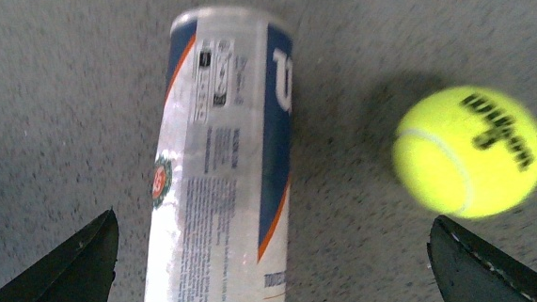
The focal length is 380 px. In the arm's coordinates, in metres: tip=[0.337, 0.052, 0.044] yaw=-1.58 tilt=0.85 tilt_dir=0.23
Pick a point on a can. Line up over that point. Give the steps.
Can: at (215, 274)
Where the gripper would land: (307, 242)
Offset right in the picture ≈ -0.039 m
Offset up in the picture ≈ -0.017 m
Picture right, in the arm's axes = (cos(yaw), sin(yaw)) = (cos(-1.58), sin(-1.58)) = (-0.009, -1.000)
Picture up, in the arm's axes = (-sin(yaw), cos(yaw)) = (1.000, -0.009)
Move = offset right * picture right + offset up * picture up = -0.039 * (-0.009, -1.000) + (-0.017) * (1.000, -0.009) = (-0.017, 0.039) m
Target = tip + move = (0.337, 0.052) + (-0.017, 0.039) = (0.320, 0.091) m
Length of the move = sqrt((-0.017)^2 + 0.039^2) = 0.043 m
Lined up before moving (within 0.02 m)? 0.043 >= 0.02, so no
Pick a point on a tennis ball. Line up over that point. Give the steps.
Tennis ball: at (465, 149)
Where the gripper would land: (307, 242)
Offset right in the picture ≈ 0.078 m
Offset up in the picture ≈ 0.040 m
Picture right, in the arm's axes = (cos(yaw), sin(yaw)) = (cos(-1.58), sin(-1.58)) = (-0.009, -1.000)
Picture up, in the arm's axes = (-sin(yaw), cos(yaw)) = (1.000, -0.009)
Move = offset right * picture right + offset up * picture up = 0.078 * (-0.009, -1.000) + 0.040 * (1.000, -0.009) = (0.039, -0.078) m
Target = tip + move = (0.337, 0.052) + (0.039, -0.078) = (0.376, -0.026) m
Length of the move = sqrt(0.039^2 + (-0.078)^2) = 0.087 m
Lined up before moving (within 0.02 m)? 0.087 >= 0.02, so no
